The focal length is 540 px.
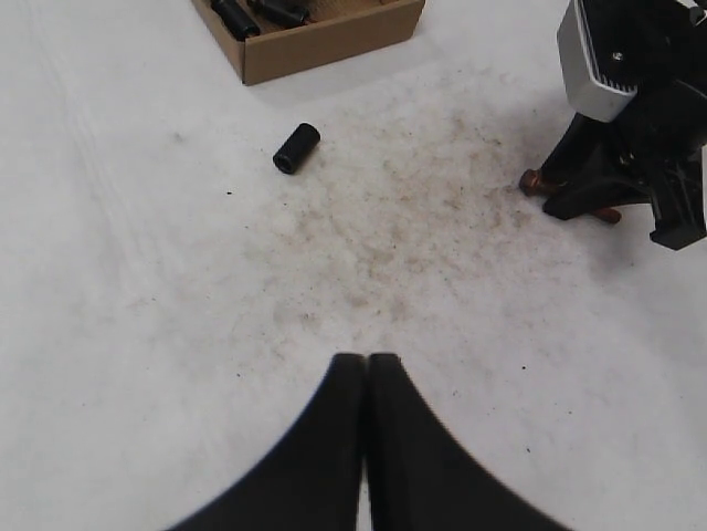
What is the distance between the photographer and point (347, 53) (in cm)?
42.6

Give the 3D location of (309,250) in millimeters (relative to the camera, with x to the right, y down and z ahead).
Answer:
(-28, 6, 341)

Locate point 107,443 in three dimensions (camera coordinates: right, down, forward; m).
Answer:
(-0.120, 0.098, 0.268)

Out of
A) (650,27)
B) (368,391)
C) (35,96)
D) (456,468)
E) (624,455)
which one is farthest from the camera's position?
(35,96)

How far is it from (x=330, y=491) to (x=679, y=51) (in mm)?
290

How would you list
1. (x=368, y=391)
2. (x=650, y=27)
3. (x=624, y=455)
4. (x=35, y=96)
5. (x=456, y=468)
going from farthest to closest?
(x=35, y=96) → (x=624, y=455) → (x=650, y=27) → (x=368, y=391) → (x=456, y=468)

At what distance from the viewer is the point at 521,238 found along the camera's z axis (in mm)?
374

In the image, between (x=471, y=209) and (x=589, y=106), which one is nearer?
(x=589, y=106)

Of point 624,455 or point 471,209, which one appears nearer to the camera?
point 624,455

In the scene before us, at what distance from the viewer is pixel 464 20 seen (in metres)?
0.479

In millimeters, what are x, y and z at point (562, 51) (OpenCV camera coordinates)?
(107, -98, 283)

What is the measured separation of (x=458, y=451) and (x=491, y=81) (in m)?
0.412

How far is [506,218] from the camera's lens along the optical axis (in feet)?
1.247

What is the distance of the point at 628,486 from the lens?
0.993ft

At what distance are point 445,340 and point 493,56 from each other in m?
0.260

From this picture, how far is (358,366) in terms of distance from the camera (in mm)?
108

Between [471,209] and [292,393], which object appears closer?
[292,393]

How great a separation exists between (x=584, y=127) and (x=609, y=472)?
0.679ft

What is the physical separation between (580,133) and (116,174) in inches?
11.70

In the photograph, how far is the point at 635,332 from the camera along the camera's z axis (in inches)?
13.87

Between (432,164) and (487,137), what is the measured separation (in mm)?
55

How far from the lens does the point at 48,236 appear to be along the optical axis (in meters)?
0.315

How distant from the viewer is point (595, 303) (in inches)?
14.08
